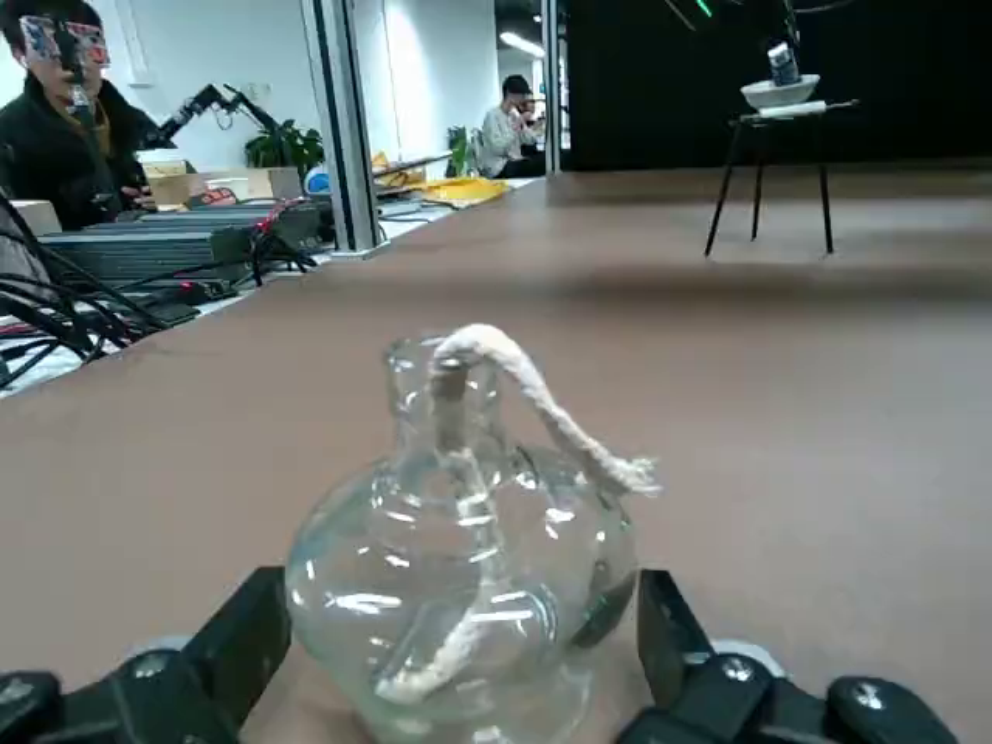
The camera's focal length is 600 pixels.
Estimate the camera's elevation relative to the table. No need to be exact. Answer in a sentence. The camera is at 13 centimetres.
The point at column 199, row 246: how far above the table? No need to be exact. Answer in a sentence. Its height is 4 centimetres.
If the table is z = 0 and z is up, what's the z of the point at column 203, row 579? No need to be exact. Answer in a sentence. Its height is 0 centimetres.
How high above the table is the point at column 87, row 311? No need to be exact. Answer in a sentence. It's 3 centimetres up.
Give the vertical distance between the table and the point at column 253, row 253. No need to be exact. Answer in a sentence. It's 3 centimetres up.
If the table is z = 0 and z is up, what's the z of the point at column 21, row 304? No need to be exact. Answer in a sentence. It's 4 centimetres up.
